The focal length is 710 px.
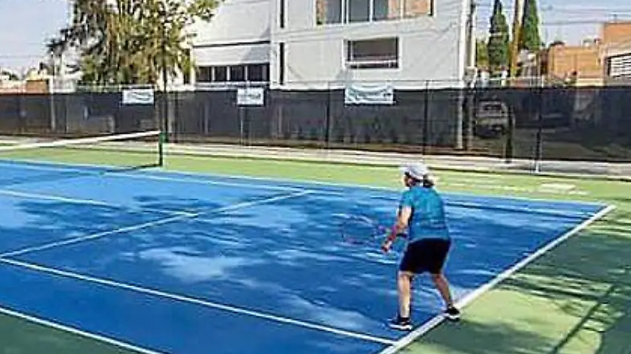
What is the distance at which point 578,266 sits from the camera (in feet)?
29.4

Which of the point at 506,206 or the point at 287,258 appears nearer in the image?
the point at 287,258

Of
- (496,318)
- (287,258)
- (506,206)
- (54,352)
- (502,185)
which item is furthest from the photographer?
(502,185)

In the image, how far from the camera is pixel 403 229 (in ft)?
19.8

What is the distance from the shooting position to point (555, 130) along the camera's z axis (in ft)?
68.9

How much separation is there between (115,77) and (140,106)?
688 centimetres

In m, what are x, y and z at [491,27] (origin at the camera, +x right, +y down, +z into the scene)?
(15.48, -13.60, 67.90)

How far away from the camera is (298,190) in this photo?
1530 centimetres

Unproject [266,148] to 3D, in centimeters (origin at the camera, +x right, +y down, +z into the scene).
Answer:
(-187, -103, 2571)

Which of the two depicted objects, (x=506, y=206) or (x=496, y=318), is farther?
(x=506, y=206)

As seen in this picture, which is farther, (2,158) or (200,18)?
(200,18)

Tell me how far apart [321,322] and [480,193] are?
9588 mm

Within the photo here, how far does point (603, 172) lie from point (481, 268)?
11.5 meters

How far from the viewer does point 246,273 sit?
8054 millimetres

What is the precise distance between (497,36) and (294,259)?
61731 mm

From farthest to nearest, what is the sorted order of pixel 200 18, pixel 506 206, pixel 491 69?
pixel 491 69 > pixel 200 18 > pixel 506 206

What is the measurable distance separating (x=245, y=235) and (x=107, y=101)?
67.1ft

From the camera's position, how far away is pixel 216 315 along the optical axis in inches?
255

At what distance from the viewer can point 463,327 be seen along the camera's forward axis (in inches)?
254

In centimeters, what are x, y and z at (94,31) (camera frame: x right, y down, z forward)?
(-1122, -741, 3472)

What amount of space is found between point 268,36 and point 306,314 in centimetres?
3279

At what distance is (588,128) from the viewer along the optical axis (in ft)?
67.7

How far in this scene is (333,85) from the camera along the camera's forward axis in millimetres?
31705
